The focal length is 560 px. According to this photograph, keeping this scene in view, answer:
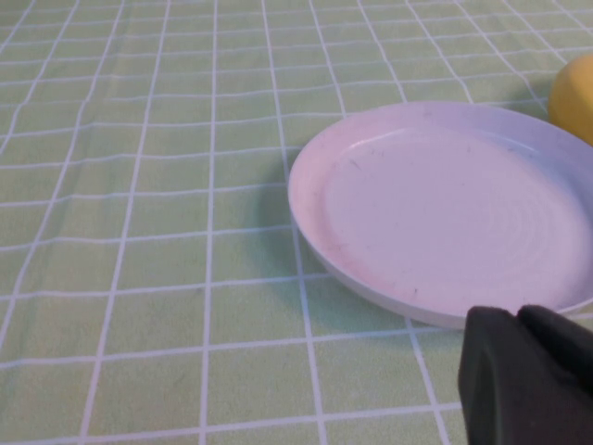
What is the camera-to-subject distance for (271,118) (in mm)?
409

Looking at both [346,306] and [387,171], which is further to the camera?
[387,171]

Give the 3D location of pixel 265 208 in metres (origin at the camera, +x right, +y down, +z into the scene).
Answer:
(-0.016, -0.013, 0.334)

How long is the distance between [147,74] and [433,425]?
1.194 ft

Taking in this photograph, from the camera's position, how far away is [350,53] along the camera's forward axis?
0.481 meters

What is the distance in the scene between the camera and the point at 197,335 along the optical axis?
26.7 centimetres

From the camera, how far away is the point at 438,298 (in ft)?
0.906

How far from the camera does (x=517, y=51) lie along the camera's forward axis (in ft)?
1.546

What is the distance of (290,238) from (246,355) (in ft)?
0.261

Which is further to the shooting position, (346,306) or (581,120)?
(581,120)

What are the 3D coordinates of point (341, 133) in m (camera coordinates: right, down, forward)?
(0.031, -0.063, 0.363)

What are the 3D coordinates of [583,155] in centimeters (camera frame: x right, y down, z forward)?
(17.2, -4.4, 33.4)

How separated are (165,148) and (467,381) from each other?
1.035 feet

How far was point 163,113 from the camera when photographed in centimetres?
42.1

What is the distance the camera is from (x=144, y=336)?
10.55 inches

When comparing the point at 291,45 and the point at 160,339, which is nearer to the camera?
the point at 160,339

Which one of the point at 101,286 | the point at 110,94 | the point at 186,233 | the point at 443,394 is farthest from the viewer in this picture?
the point at 110,94

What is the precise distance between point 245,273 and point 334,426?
97mm

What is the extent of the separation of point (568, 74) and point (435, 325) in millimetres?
216

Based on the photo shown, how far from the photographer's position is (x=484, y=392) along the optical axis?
9.2cm

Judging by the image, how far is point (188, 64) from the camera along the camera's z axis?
48.0 centimetres

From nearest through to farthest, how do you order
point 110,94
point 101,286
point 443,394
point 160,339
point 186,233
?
point 443,394, point 160,339, point 101,286, point 186,233, point 110,94

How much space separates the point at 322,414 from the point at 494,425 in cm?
17.2
